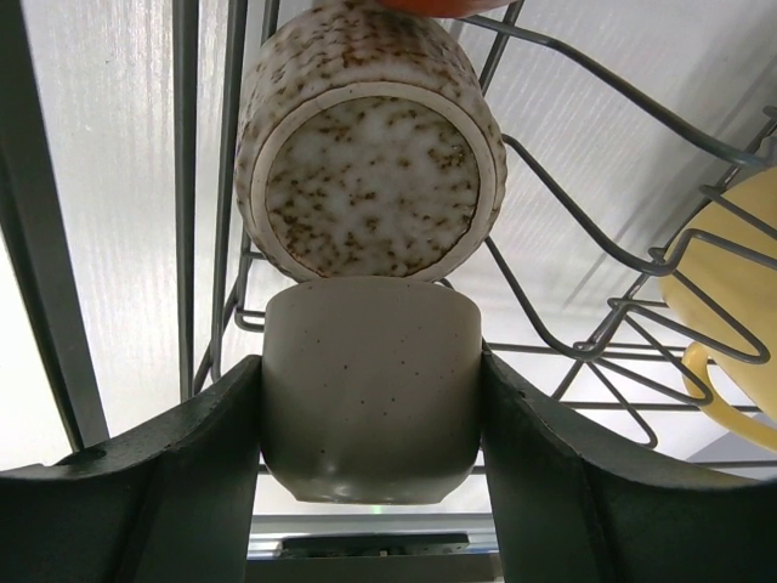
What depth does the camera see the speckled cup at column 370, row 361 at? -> 10.7 centimeters
